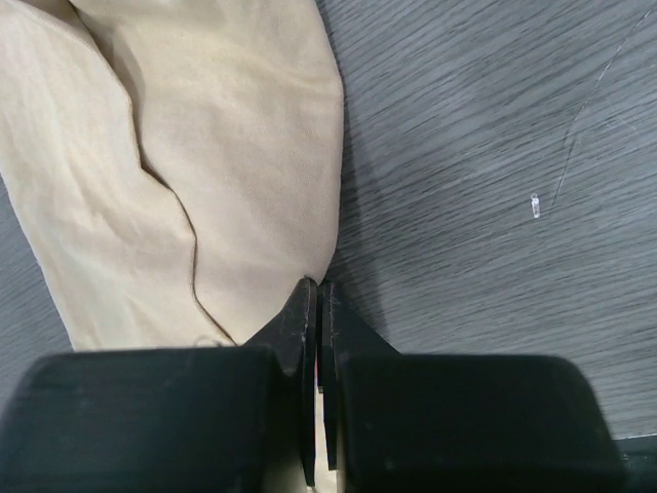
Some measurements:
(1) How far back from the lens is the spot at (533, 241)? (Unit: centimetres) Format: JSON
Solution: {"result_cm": 14.5}
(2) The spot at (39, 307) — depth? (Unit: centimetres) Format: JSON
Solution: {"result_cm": 27.1}
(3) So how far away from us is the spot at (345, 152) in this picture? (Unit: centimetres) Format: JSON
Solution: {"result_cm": 16.3}
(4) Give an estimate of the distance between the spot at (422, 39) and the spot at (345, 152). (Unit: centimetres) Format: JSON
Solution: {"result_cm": 4.9}
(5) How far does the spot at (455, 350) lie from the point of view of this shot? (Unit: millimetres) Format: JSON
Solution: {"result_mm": 167}
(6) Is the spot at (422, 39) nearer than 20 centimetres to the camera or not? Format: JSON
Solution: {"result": true}
